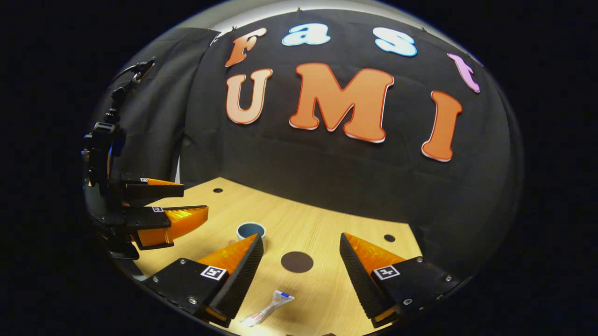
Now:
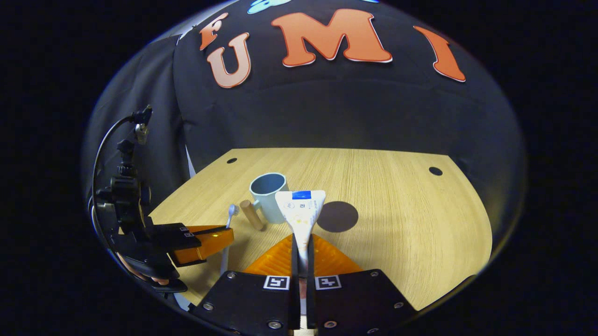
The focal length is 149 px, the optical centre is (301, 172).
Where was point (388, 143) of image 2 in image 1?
[356, 208]
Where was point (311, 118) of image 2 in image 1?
[296, 176]
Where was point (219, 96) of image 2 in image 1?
[224, 125]
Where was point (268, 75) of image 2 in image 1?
[273, 126]
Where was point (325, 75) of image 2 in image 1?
[320, 144]
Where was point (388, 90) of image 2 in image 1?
[369, 167]
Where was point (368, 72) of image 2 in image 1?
[358, 149]
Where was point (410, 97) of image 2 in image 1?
[387, 175]
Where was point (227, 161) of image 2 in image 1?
[213, 189]
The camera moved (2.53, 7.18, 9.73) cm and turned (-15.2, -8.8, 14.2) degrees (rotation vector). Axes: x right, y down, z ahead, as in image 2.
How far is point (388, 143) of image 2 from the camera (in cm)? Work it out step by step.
Same point in image 1: (356, 208)
Lens distortion: too large to triangulate
Estimated depth ≈ 48.3 cm
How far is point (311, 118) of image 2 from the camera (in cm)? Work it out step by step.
Same point in image 1: (296, 176)
Lens distortion: too large to triangulate
Estimated depth ≈ 52.8 cm
